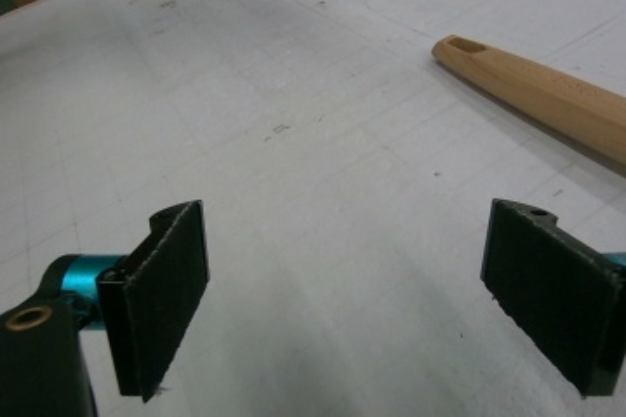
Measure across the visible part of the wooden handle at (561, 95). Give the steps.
Actual size ≈ 2.0 cm
Endpoints: (549, 124), (570, 77)
Size in pixels = √((570 - 549)² + (124 - 77)²) = 51 px
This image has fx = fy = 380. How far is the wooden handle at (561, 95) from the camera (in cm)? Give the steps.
Distance = focal length × actual size / size in pixels = 380 × 2.0 / 51 = 14.9 cm
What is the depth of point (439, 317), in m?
0.123
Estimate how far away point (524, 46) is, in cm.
20.4
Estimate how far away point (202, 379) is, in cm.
12.4
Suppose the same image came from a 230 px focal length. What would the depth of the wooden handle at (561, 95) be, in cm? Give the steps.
Distance = focal length × actual size / size in pixels = 230 × 2.0 / 51 = 9.0 cm
